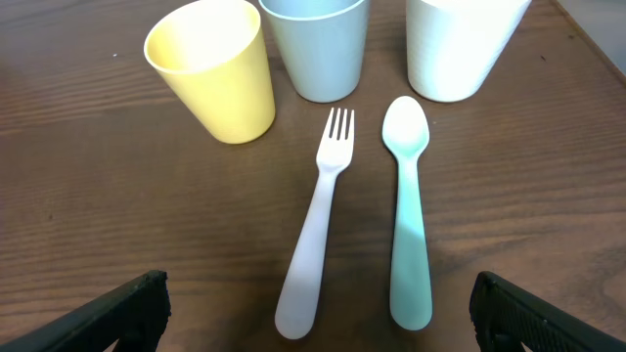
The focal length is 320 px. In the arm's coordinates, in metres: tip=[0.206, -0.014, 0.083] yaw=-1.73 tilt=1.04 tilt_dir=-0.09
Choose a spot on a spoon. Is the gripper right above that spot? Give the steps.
Spoon: at (405, 125)
Spot straight below the gripper: (333, 332)
Offset right in the image ≈ 0.059 m
Offset up in the image ≈ 0.139 m
Image right, in the arm's axes = (cos(yaw), sin(yaw)) = (cos(-1.73), sin(-1.73)) = (-0.159, -0.987)
Image up, in the arm's axes = (-sin(yaw), cos(yaw)) = (0.987, -0.159)
Move = offset right × image right + offset up × image up = 0.059 × (-0.159, -0.987) + 0.139 × (0.987, -0.159) = (0.128, -0.080) m
Goal = tip + move = (0.206, -0.014) + (0.128, -0.080) = (0.334, -0.094) m
Length of the move = √(0.128² + (-0.080)²) = 0.151 m
Lined up (within 0.02 m)? 0.151 ≥ 0.02, so no
